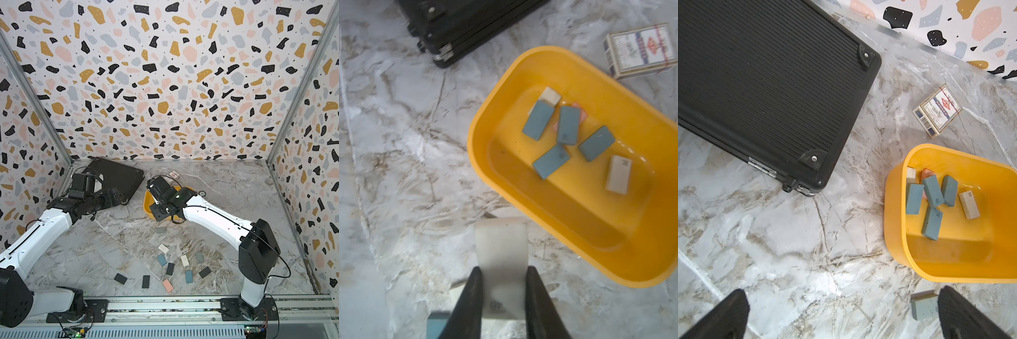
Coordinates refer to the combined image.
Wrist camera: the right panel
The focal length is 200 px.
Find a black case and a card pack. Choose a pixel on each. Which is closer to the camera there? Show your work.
Black case: pixel (716, 77), depth ≈ 20.1 cm
Card pack: pixel (937, 109), depth ≈ 35.3 cm
Compare the depths: 20.1 < 35.3
Answer: black case
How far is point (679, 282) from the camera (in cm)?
20.7
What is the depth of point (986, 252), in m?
0.345
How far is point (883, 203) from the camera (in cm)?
30.5
